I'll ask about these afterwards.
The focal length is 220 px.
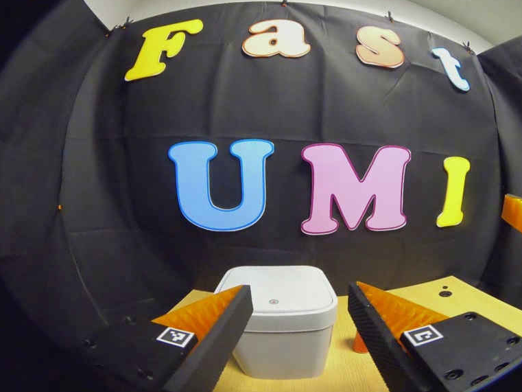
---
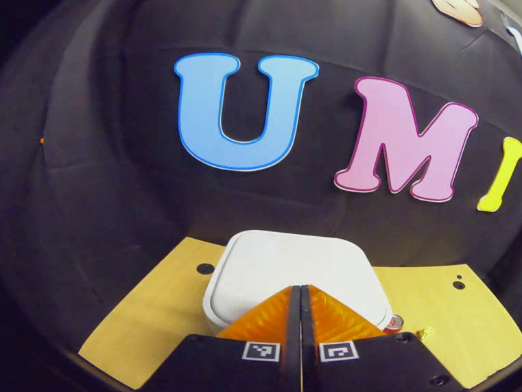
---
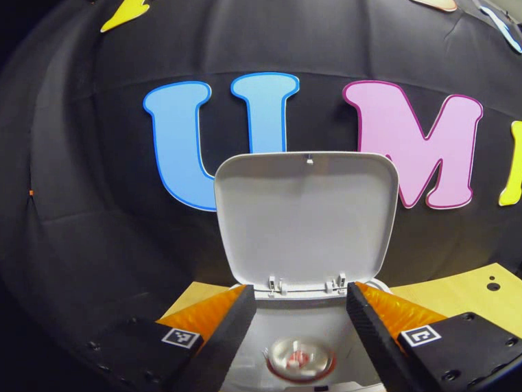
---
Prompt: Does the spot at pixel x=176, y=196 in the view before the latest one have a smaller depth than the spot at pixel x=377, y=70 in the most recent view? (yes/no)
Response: No

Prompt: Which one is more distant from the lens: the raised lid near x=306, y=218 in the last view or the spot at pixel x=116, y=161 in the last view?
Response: The spot at pixel x=116, y=161 in the last view

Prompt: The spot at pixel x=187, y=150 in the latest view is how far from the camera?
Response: 0.419 meters

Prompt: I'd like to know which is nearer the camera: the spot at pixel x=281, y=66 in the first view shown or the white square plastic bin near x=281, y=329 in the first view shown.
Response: The white square plastic bin near x=281, y=329 in the first view shown

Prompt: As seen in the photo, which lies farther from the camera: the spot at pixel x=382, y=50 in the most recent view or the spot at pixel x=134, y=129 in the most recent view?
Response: The spot at pixel x=134, y=129 in the most recent view

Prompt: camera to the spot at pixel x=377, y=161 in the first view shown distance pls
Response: 0.597 meters

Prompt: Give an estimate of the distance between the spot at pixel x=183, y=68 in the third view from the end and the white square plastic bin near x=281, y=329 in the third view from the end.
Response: 0.858 meters

